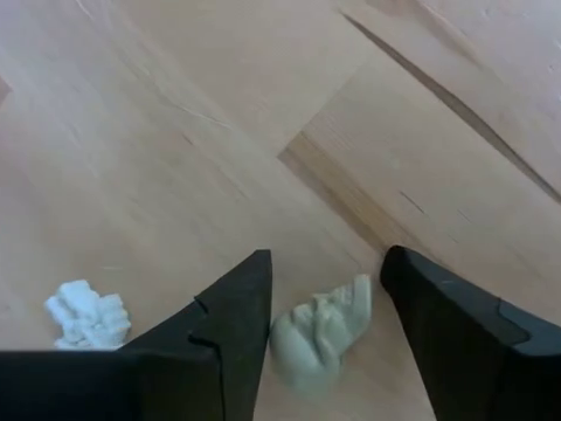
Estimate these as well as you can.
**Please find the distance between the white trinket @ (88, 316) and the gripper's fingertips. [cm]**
7.3

